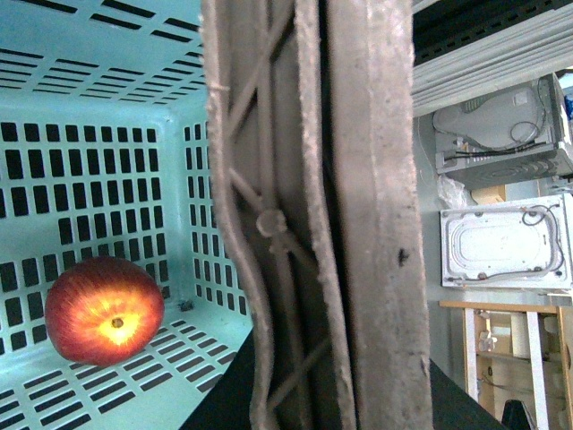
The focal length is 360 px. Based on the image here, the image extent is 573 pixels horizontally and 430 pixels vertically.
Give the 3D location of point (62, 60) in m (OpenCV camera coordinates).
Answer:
(-0.125, -0.088, 0.198)

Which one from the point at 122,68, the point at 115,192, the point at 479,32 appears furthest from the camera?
the point at 479,32

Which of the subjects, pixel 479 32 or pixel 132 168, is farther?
pixel 479 32

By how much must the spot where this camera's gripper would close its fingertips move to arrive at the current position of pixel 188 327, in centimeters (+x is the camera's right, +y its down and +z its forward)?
(-9.4, 7.3, 21.0)

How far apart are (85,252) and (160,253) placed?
64mm

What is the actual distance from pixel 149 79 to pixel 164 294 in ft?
0.62

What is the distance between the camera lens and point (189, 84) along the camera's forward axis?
0.26m

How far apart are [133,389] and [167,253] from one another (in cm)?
12.2

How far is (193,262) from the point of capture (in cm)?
33.4

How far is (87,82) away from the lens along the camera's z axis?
23.3cm

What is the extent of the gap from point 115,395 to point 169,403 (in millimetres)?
39

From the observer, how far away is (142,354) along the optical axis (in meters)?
0.28

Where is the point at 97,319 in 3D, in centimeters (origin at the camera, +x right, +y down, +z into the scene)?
(-11.9, 6.3, 22.4)

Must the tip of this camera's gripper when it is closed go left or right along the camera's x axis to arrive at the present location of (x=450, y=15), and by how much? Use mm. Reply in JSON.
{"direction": "right", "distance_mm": 283}

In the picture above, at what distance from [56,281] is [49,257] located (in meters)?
0.04

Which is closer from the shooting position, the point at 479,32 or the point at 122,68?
the point at 122,68

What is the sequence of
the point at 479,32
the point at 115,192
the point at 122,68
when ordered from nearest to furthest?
the point at 122,68 < the point at 115,192 < the point at 479,32

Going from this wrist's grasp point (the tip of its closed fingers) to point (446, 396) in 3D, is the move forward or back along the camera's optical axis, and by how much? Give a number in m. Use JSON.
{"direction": "back", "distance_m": 0.041}

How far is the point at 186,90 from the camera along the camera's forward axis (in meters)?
0.27

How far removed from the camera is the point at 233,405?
2.30 inches

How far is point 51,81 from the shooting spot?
0.734ft

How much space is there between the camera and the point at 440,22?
645 millimetres

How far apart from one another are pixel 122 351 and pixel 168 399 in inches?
1.77

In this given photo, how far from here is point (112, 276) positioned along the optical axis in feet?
0.79

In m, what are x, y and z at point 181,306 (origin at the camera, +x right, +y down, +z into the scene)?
(-0.098, 0.082, 0.335)

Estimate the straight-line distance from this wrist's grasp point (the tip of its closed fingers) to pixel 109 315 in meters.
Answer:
0.18

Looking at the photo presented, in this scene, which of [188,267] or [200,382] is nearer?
[200,382]
